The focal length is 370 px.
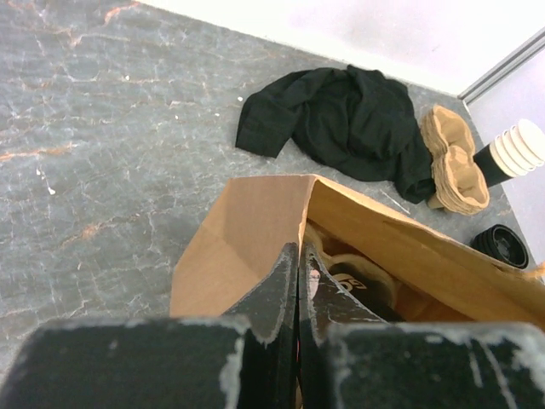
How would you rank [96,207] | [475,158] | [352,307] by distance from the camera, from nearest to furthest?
[352,307]
[96,207]
[475,158]

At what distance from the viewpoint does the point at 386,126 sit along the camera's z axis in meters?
0.576

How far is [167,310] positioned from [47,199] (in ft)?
0.545

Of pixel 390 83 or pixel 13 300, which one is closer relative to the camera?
pixel 13 300

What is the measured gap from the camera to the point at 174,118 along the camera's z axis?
0.503 m

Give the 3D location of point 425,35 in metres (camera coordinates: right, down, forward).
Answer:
(0.319, -0.353, 0.741)

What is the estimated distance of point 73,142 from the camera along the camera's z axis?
1.416 feet

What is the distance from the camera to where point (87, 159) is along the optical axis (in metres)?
0.429

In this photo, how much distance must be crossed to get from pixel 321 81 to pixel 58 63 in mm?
352

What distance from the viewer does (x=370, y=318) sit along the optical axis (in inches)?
3.01

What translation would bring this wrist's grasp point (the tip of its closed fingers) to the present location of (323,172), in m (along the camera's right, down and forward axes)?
(0.070, -0.070, 0.431)

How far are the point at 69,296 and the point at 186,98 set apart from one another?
296mm

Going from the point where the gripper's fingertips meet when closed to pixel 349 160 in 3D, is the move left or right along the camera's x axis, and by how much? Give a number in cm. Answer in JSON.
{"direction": "right", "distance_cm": 11.6}

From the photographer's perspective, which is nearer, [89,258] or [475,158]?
[89,258]

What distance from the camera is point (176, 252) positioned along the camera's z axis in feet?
1.398

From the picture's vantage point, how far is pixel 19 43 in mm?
456

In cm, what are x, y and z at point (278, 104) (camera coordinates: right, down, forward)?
(1.0, -14.6, 54.0)

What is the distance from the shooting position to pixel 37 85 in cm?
44.2

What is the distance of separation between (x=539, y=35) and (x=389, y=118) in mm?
505

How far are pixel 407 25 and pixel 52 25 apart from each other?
0.606 m

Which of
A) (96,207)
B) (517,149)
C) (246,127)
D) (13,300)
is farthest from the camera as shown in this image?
(517,149)

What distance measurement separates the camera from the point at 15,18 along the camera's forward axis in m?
0.468

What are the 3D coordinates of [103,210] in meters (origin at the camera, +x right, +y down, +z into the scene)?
(-0.181, 0.007, 0.413)

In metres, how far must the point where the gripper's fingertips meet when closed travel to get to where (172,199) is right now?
0.330

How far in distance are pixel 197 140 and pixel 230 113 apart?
75 mm

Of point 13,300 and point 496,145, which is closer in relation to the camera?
point 13,300

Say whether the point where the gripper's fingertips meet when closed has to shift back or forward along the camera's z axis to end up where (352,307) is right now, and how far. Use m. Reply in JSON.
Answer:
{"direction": "back", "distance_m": 0.065}
